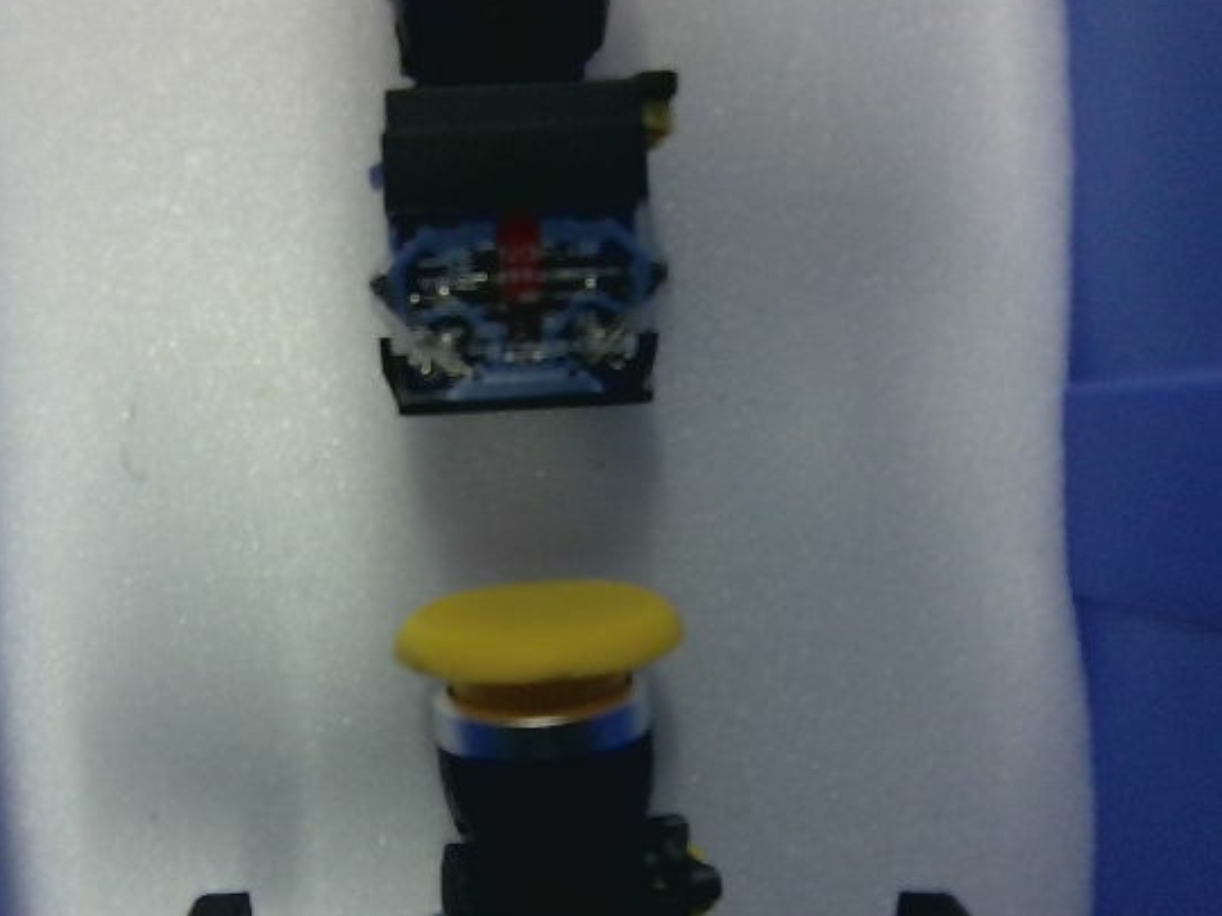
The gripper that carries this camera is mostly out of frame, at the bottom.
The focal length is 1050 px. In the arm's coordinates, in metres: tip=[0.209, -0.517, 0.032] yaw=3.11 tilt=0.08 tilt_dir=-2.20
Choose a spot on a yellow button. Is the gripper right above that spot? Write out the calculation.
Yellow button: pixel (529, 633)
Going straight down, the gripper lands at: (584, 914)
Error right in the image ≈ -0.008 m
Error up in the image ≈ 0.046 m
Image right, in the arm's axes = (cos(yaw), sin(yaw)) = (cos(3.11), sin(3.11)) = (-1.000, 0.032)
Image up, in the arm's axes = (-sin(yaw), cos(yaw)) = (-0.032, -1.000)
Move = error right · image right + error up · image up = -0.008 · (-1.000, 0.032) + 0.046 · (-0.032, -1.000) = (0.007, -0.046) m
Target = tip + move = (0.209, -0.517) + (0.007, -0.046) = (0.216, -0.563) m
Distance to move = √(0.007² + (-0.046)²) = 0.047 m
Lined up (within 0.02 m)? 0.047 ≥ 0.02, so no
